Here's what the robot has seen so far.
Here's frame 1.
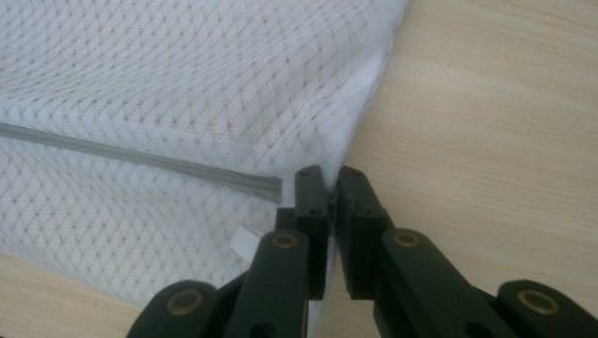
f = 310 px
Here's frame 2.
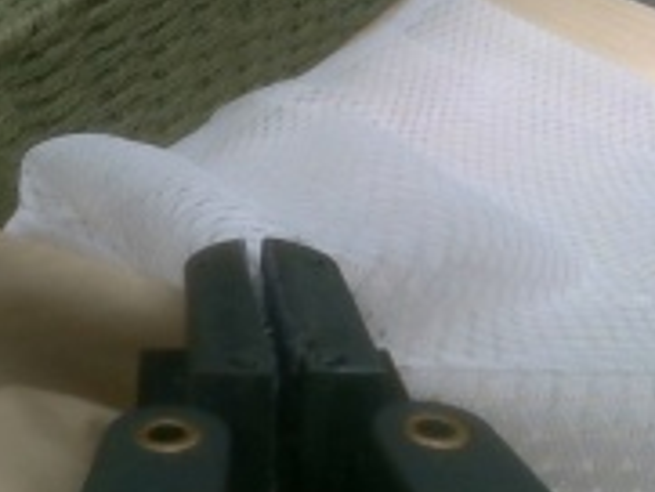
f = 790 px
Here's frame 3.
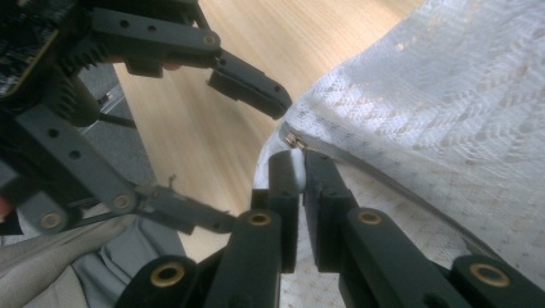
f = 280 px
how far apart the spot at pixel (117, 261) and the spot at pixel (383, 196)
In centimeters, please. I get 24.1 cm.
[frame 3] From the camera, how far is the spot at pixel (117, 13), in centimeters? Roughly 10.9 cm.
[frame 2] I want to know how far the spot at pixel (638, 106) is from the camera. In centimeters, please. It's about 43.0 cm away.
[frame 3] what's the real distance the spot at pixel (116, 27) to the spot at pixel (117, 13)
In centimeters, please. My estimate is 0.7 cm.
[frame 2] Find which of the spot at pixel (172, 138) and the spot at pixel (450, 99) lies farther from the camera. The spot at pixel (450, 99) is more distant.
